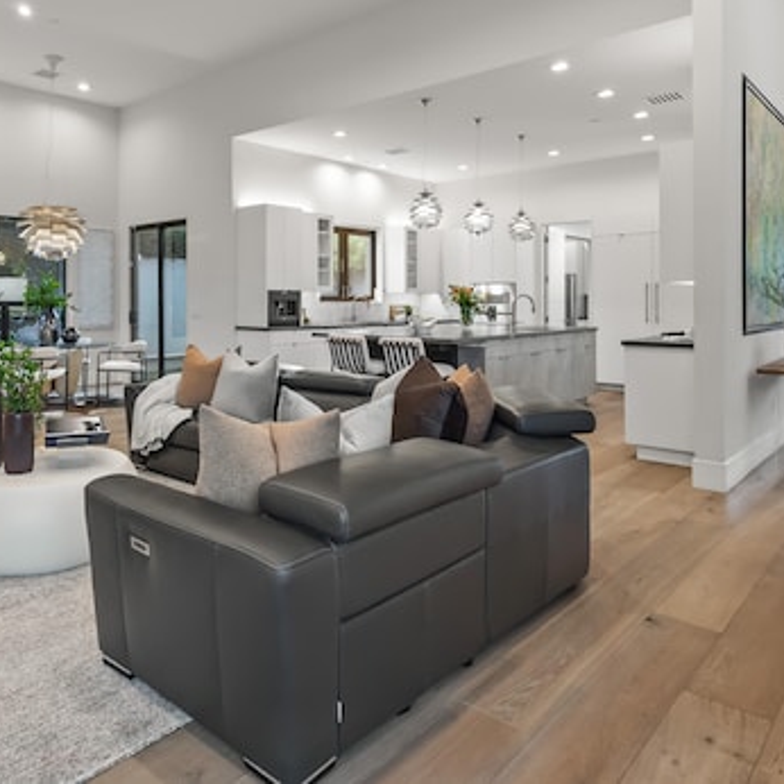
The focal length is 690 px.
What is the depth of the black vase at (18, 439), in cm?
319.9
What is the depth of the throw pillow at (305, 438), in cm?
214.8
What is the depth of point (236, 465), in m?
2.047
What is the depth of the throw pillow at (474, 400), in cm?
279.7
